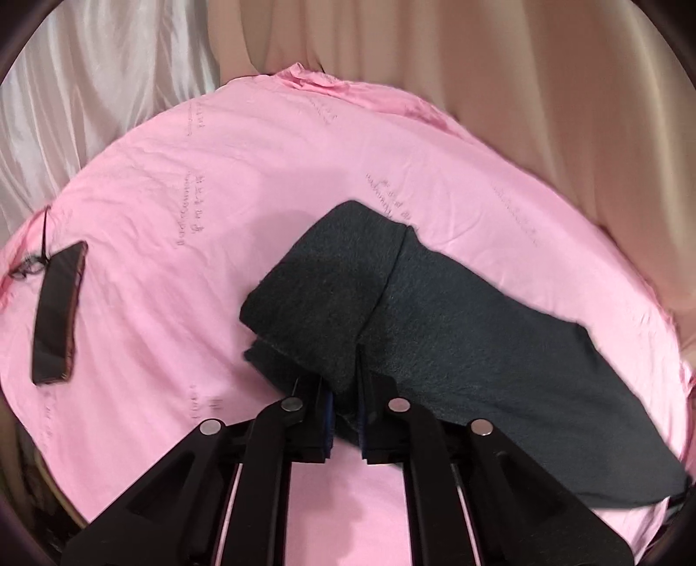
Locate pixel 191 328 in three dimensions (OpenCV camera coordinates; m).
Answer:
(-0.123, 0.034, 0.184)

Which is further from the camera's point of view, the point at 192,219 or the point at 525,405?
the point at 192,219

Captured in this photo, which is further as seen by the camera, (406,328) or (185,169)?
(185,169)

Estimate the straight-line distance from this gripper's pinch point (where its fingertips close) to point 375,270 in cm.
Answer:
8.0

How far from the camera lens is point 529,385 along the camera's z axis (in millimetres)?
186

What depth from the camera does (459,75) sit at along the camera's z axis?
29.0 centimetres

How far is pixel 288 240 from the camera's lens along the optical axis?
24.2 centimetres

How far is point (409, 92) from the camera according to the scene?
0.369 m

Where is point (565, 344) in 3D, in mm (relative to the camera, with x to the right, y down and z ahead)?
(236, 64, 214)

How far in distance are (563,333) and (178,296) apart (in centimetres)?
38.5

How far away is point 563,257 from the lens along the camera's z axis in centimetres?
31.1

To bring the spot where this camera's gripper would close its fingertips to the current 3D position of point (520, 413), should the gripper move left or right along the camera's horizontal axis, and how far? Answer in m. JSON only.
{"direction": "right", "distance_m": 0.147}

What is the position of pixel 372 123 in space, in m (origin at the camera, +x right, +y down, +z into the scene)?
(0.041, -0.263, 0.380)

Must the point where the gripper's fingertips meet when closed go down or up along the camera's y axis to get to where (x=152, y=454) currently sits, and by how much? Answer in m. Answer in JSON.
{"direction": "down", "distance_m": 0.089}

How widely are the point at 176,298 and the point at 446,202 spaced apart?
317mm

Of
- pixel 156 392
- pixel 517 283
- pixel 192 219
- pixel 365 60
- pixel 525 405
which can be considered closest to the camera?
pixel 156 392

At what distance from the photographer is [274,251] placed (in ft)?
0.764

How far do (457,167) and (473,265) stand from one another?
185 mm

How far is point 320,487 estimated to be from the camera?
144 millimetres

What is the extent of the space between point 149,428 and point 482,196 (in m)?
0.459

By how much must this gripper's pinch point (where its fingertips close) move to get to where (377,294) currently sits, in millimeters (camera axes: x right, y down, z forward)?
(22, -28, 56)

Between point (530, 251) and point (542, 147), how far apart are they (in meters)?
0.179

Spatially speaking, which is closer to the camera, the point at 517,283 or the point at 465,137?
the point at 517,283

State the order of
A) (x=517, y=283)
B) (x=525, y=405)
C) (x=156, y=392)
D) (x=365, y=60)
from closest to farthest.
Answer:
(x=156, y=392)
(x=525, y=405)
(x=517, y=283)
(x=365, y=60)

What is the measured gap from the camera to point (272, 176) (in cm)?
28.1

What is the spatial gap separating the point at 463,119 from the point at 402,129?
111 millimetres

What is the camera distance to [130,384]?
0.148 m
